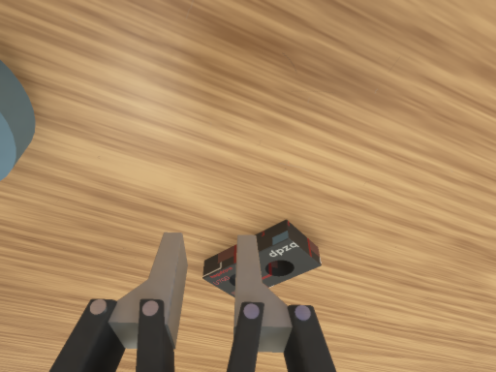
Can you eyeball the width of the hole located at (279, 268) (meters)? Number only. 0.018
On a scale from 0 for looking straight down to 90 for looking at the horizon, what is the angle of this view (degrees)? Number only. 44
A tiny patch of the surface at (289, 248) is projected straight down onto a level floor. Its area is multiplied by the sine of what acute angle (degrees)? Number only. 89
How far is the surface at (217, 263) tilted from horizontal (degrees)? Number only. 90
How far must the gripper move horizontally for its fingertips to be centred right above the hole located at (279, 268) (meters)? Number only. 0.083
